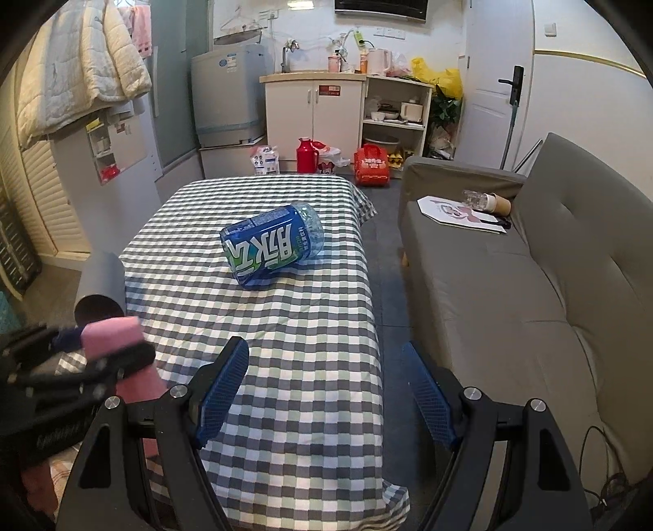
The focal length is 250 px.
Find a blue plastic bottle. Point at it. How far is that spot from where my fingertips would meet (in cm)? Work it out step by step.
Where the fingertips would meet: pixel (328, 344), depth ≈ 12.9 cm
Blue plastic bottle: pixel (261, 244), depth ≈ 25.5 cm
Forward = object depth − fingertip depth = 25.5 − 12.9 = 12.6 cm
Right of the fingertips ≈ -6.9 cm
Down from the fingertips ≈ -6.8 cm
Straight-line distance = √(forward² + right² + down²) = √(12.6² + (-6.9)² + (-6.8)²) = 15.9 cm
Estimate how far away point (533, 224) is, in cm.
69.0
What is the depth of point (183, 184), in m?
1.599
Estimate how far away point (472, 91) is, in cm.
125.1
